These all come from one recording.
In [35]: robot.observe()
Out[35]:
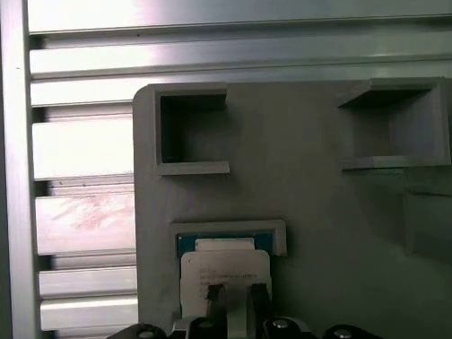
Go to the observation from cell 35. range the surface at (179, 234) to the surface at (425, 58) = 0.17 meters
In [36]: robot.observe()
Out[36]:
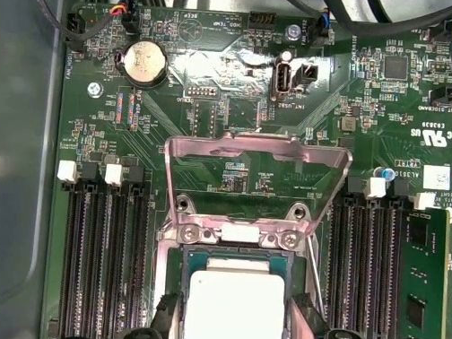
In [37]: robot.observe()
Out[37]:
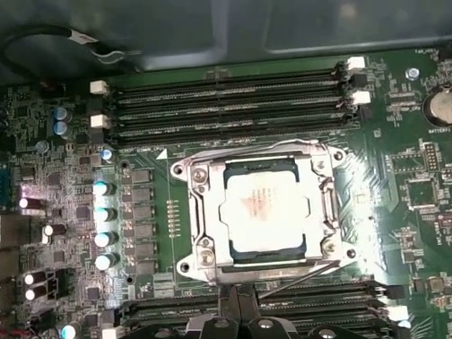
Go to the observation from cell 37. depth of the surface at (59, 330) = 0.20 meters
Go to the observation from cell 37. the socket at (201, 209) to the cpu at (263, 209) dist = 0.04 meters
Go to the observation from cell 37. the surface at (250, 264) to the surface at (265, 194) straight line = 0.04 meters
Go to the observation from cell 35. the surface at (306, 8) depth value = 0.19 meters
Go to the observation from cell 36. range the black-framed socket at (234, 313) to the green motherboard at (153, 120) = 0.10 meters
